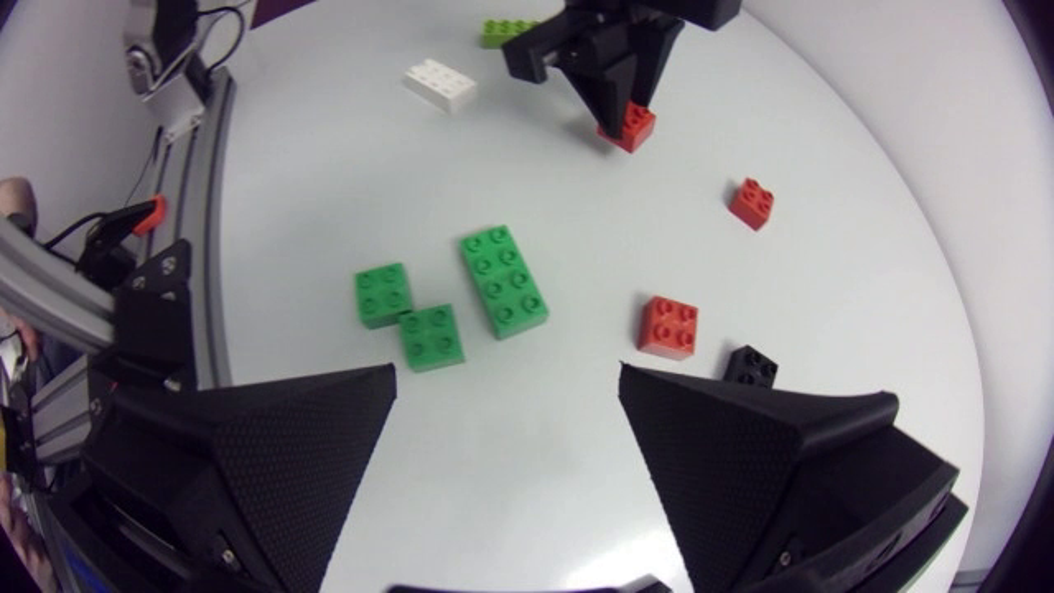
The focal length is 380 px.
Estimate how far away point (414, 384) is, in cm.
20.9
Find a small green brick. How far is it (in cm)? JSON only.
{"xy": [382, 287], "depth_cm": 21.2}
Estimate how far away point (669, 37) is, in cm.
18.7
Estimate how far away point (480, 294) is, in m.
0.218
